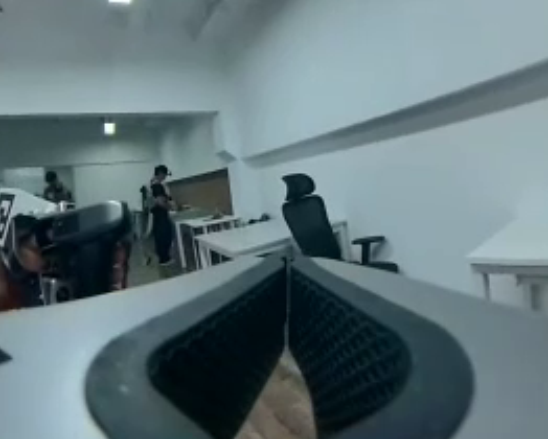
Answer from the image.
Depth reading at the spot at pixel (346, 199)? [meters]
The spot at pixel (346, 199) has a depth from the camera of 2.56 m.
Depth reading at the spot at pixel (354, 182)? [meters]
The spot at pixel (354, 182) has a depth from the camera of 2.43 m.
Depth reading at the spot at pixel (237, 245)? [meters]
The spot at pixel (237, 245) has a depth from the camera of 2.28 m.
